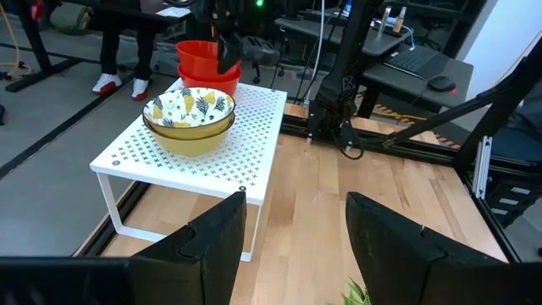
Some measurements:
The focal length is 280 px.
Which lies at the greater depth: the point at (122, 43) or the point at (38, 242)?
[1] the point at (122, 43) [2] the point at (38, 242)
1
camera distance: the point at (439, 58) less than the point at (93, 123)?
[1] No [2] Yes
2
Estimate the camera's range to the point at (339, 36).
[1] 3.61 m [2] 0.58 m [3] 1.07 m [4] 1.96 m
3
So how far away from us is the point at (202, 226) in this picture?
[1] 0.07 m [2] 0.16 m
1
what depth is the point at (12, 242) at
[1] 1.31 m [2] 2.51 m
1
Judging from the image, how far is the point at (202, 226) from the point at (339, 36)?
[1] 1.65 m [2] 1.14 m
2
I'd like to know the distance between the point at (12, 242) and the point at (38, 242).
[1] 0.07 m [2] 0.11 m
2
